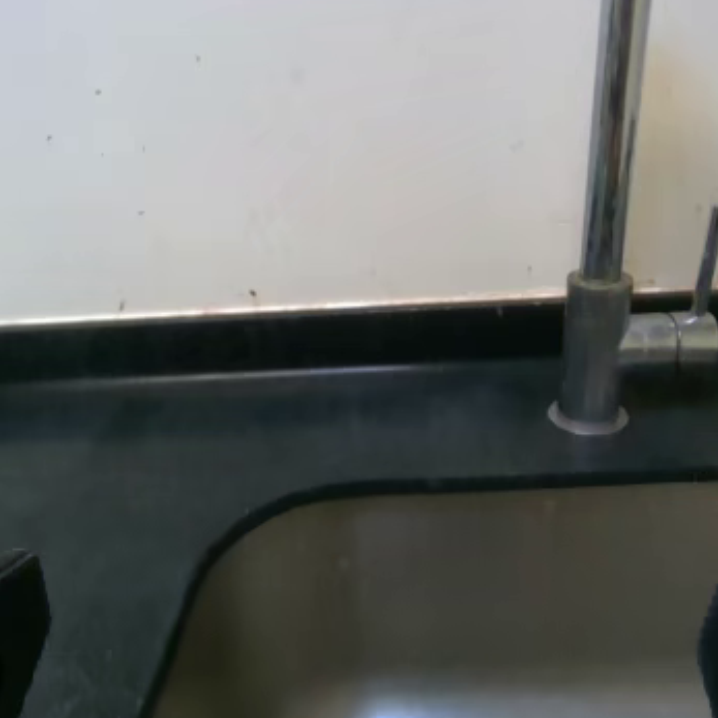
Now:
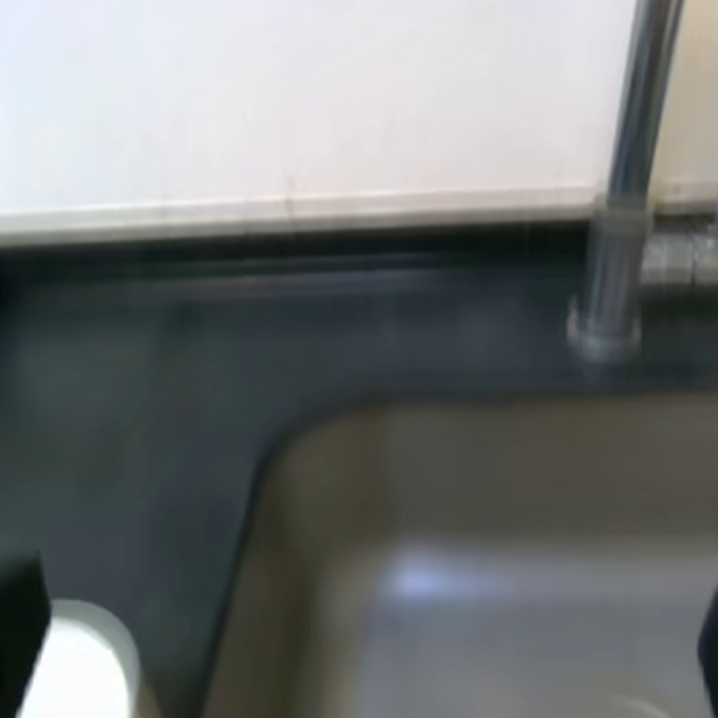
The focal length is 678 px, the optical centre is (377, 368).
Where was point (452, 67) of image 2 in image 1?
[419, 159]
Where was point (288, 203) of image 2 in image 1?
[252, 295]
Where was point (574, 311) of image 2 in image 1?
[555, 399]
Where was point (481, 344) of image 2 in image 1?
[455, 434]
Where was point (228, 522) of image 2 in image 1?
[161, 637]
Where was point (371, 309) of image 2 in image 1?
[336, 399]
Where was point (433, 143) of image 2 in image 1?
[402, 235]
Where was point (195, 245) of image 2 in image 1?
[152, 336]
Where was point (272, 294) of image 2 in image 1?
[230, 385]
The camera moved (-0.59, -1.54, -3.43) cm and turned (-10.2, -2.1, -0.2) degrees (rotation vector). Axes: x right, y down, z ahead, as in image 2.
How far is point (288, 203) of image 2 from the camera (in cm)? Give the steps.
Same point in image 1: (252, 295)
Lens distortion: small
With the camera's turn undone = (252, 295) rotated by (10.2, 2.1, 0.2) degrees = (274, 170)
Disparity in y = 170 - 203 = -33 px
Pixels from centre = 170 - 368 = -198 px
Depth = (focal length × move down - pixels from centre × move ahead) / disparity = (678 × (-1.54) - (-198) × (-3.43)) / (-33) = (-1044.12 - 679.14) / (-33) = -1723.26 / (-33) = 52.2 cm
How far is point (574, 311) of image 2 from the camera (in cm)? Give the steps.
Same point in image 1: (555, 399)
Lens distortion: small
With the camera's turn undone = (555, 399) rotated by (10.2, 2.1, 0.2) degrees = (583, 278)
Disparity in y = 278 - 311 = -33 px
Pixels from centre = 278 - 368 = -90 px
Depth = (focal length × move down - pixels from centre × move ahead) / disparity = (678 × (-1.54) - (-90) × (-3.43)) / (-33) = (-1044.12 - 308.7) / (-33) = -1352.82 / (-33) = 41.0 cm
